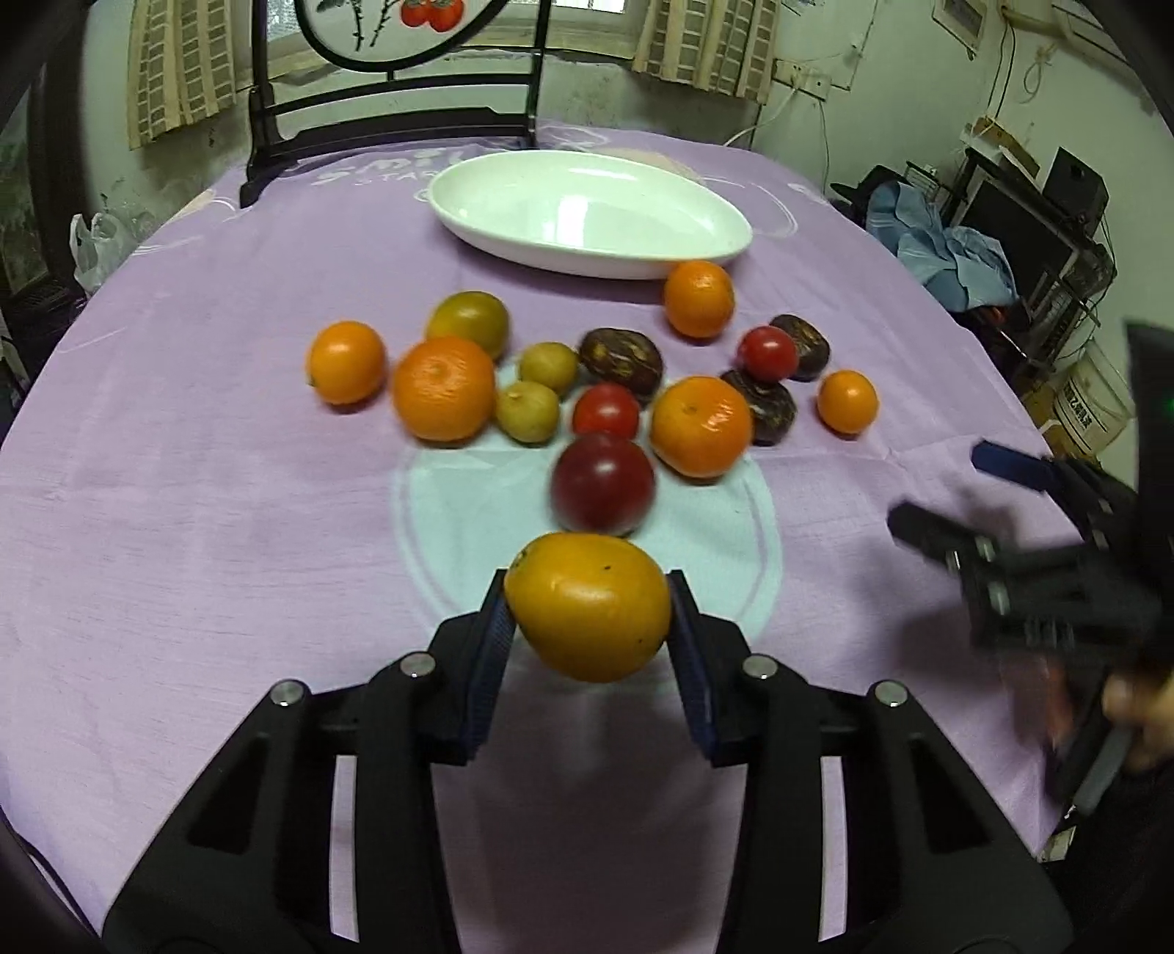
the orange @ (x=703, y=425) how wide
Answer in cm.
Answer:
The width of the orange @ (x=703, y=425) is 4.1 centimeters.
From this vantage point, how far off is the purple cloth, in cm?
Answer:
In this image, the depth of the purple cloth is roughly 13.6 centimeters.
